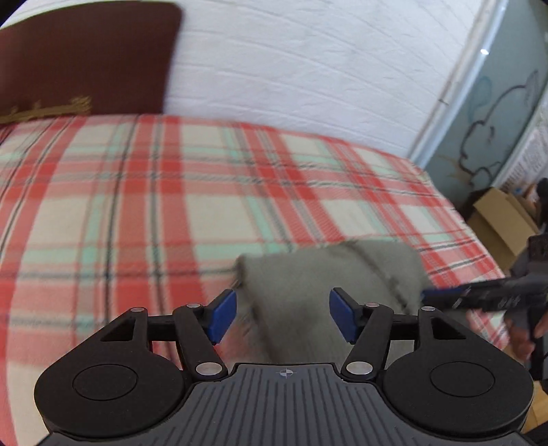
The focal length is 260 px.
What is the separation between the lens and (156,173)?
31.9cm

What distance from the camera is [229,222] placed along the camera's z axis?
306 millimetres

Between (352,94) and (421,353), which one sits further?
(352,94)

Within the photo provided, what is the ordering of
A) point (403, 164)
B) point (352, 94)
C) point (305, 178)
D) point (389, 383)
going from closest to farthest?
1. point (389, 383)
2. point (305, 178)
3. point (352, 94)
4. point (403, 164)

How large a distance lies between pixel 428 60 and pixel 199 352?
87.0cm

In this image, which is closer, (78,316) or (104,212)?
(78,316)

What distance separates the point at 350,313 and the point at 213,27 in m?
0.552

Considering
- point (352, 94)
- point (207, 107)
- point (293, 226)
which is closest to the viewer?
point (293, 226)

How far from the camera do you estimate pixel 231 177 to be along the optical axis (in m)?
0.373

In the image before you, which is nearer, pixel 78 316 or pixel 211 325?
pixel 211 325

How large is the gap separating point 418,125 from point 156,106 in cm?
79.8

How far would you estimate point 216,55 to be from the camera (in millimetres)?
428

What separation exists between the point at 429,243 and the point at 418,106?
51.6 centimetres

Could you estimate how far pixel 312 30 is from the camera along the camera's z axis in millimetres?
438

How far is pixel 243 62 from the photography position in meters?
0.460

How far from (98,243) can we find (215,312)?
0.201 meters

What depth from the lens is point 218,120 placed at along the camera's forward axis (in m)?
0.492

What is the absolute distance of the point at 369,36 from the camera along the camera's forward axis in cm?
47.2

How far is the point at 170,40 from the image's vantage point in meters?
0.367

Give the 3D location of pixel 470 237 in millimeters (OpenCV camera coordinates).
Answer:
(474, 17, 523)

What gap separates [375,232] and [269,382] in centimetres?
37.9

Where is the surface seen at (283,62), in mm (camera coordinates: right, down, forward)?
(-3, -380, 485)

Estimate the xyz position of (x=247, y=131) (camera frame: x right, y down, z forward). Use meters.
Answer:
(-0.077, -0.203, 0.490)
